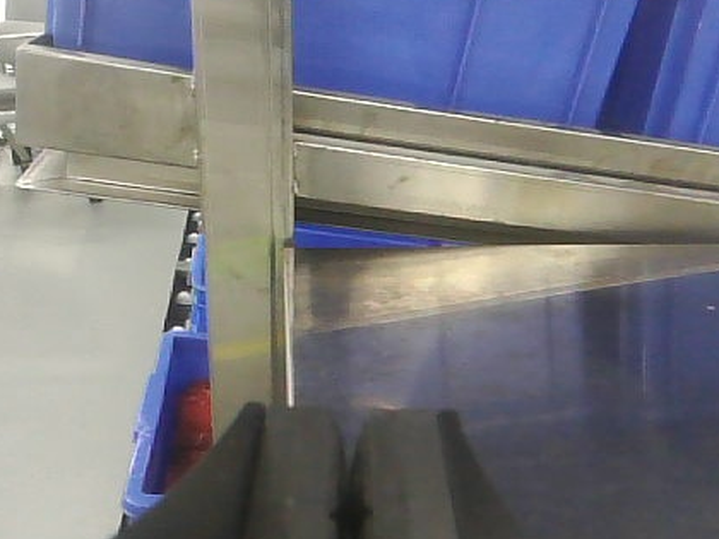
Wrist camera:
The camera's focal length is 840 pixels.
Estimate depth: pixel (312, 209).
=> 62.0 cm
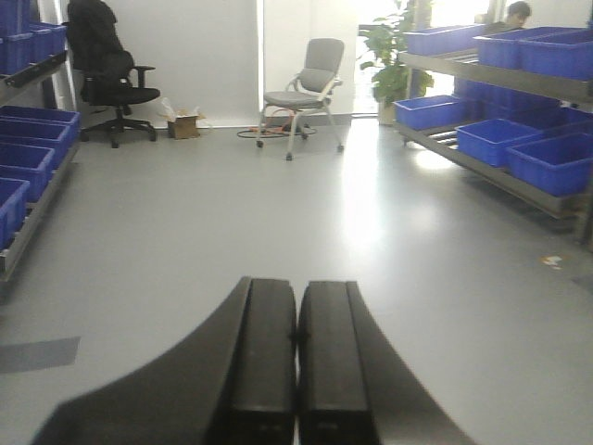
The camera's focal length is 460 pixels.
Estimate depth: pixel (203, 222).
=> 243.2 cm
